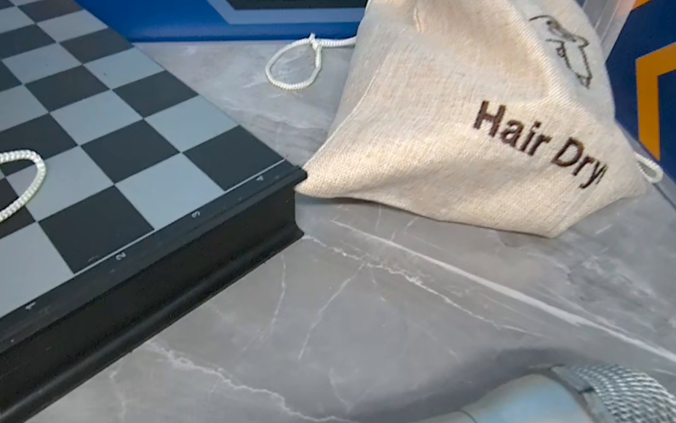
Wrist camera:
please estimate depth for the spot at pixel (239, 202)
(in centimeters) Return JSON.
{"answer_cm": 21.1}
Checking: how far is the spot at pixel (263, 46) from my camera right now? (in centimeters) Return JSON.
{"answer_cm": 40.3}
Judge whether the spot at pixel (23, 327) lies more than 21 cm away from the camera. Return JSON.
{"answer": false}
